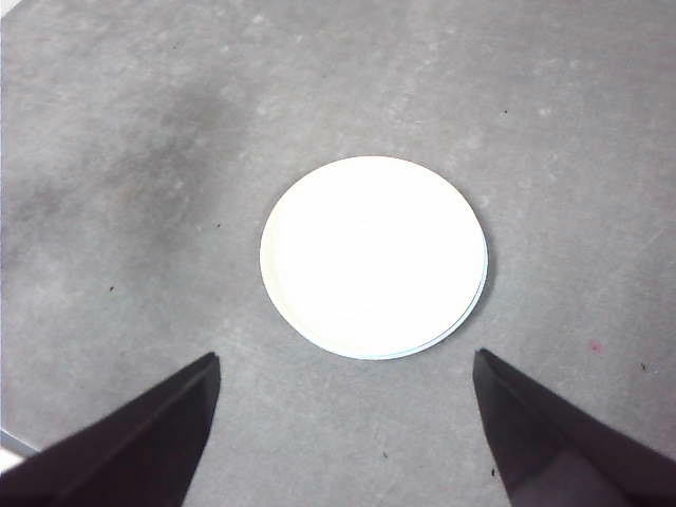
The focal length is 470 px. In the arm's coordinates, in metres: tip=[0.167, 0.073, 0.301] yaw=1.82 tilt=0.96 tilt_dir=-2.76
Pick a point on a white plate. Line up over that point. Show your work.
White plate: at (374, 254)
Going straight down, the gripper lands at: (413, 498)
Gap right in the image ~ -0.022 m
Gap up in the image ~ 0.210 m
Image right, in the arm's axes = (cos(yaw), sin(yaw)) = (cos(1.82), sin(1.82)) = (-0.247, 0.969)
Image up, in the arm's axes = (-sin(yaw), cos(yaw)) = (-0.969, -0.247)
Move = gap right * image right + gap up * image up = -0.022 * (-0.247, 0.969) + 0.210 * (-0.969, -0.247) = (-0.198, -0.073) m
Target = tip + move = (0.167, 0.073) + (-0.198, -0.073) = (-0.031, 0.000) m
Distance to move = sqrt((-0.198)**2 + (-0.073)**2) = 0.211 m
Lined up before moving (within 0.02 m)? 0.211 >= 0.02, so no
